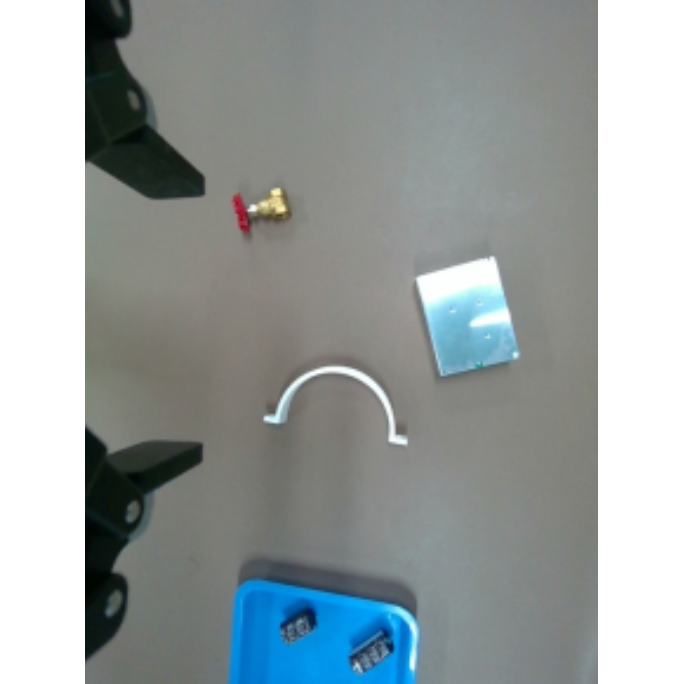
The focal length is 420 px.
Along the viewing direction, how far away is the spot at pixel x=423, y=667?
Approximately 0.585 metres.
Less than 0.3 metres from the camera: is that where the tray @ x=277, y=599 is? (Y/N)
N.
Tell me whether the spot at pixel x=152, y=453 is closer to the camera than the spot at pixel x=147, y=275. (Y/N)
Y.
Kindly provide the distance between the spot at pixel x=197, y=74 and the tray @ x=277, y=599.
Approximately 0.780 metres.
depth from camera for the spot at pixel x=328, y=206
Approximately 0.578 metres.
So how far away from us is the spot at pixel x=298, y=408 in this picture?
Approximately 0.596 metres.
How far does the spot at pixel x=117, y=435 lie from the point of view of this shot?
Approximately 0.645 metres.
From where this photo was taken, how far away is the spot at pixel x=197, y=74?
Approximately 0.597 metres.
